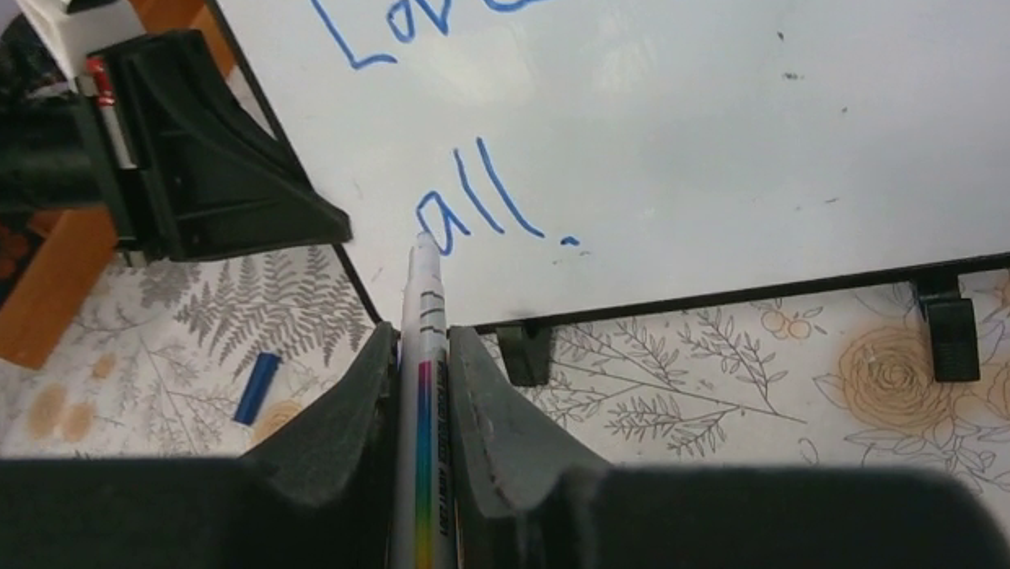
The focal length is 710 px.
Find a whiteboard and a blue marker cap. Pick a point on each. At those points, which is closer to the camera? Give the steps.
Whiteboard: pixel (671, 111), depth ~ 24.6 cm
Blue marker cap: pixel (264, 369), depth ~ 40.2 cm
Depths: 24.6 < 40.2
Closer to the camera: whiteboard
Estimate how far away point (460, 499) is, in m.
0.094
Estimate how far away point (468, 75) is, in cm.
27.2
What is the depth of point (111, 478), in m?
0.033
